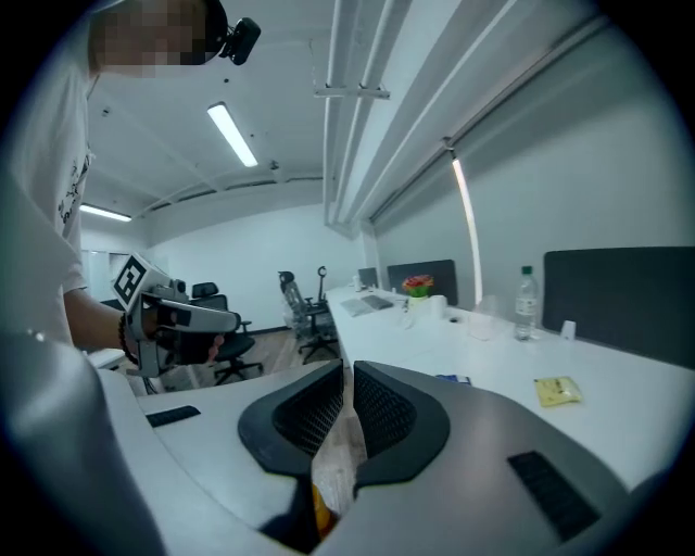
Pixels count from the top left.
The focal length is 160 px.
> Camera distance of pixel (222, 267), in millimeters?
approximately 2987 millimeters
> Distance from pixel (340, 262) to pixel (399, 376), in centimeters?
approximately 330.2 centimeters
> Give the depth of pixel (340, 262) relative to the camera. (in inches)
approximately 131.9 inches
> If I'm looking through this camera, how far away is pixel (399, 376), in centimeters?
approximately 8.3 centimeters
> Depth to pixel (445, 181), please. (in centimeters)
approximately 95.0 centimeters
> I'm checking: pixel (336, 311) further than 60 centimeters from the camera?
yes
